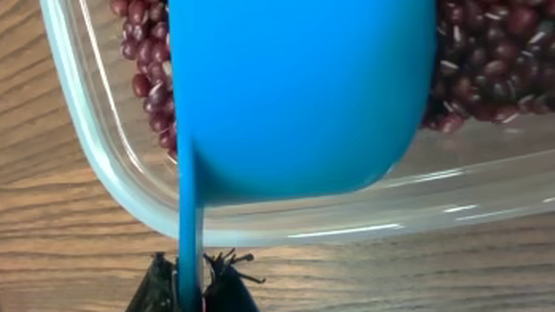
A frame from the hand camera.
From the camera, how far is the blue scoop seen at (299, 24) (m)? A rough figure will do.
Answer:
Looks like 0.09 metres.
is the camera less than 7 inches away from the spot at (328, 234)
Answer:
yep
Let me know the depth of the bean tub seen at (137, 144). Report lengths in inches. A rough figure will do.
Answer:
About 6 inches.
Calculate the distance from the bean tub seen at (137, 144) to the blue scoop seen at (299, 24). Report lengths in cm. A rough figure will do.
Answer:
Best guess: 8 centimetres.
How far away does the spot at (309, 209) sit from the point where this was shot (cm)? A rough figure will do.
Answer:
Roughly 13 centimetres from the viewpoint.
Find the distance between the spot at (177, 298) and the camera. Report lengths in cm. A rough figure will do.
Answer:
8 centimetres, roughly.
